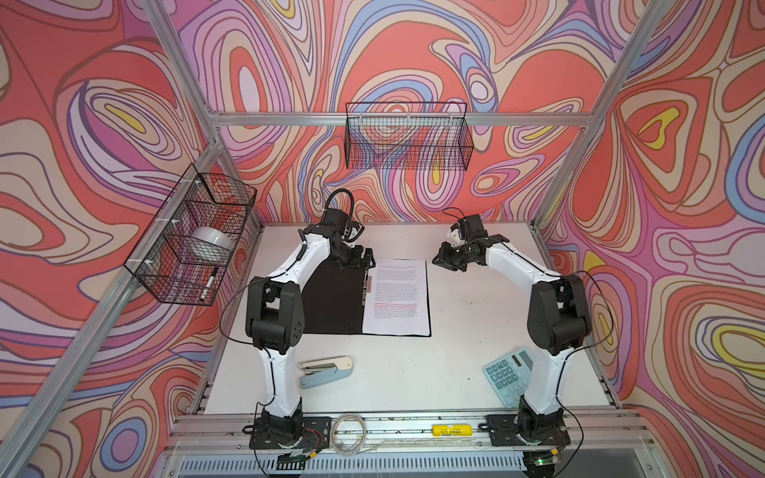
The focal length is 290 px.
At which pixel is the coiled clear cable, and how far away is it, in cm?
(358, 448), 71.5 cm
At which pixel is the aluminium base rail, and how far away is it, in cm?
(600, 430), 76.4 cm
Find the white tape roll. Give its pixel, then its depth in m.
(212, 234), 0.754 m
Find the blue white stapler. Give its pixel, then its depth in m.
(324, 370), 0.823 m
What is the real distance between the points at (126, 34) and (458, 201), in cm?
107.2
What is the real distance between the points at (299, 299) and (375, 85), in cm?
68.7
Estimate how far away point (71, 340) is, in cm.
51.7
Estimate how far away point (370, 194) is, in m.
1.179
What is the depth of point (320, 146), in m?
1.017
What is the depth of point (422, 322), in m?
0.939
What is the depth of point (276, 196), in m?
1.158
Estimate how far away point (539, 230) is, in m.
1.286
